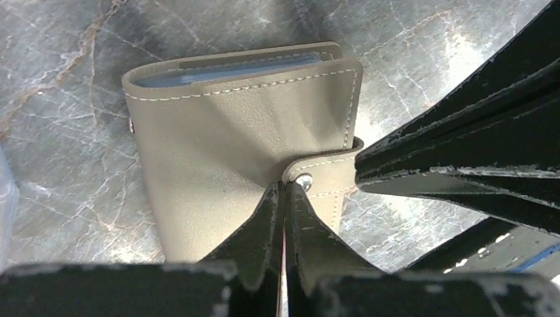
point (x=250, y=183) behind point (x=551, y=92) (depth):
68 mm.
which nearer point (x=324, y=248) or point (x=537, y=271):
Point (x=324, y=248).
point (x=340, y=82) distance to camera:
135 mm.
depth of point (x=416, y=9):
148 mm.
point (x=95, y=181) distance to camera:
149 mm.
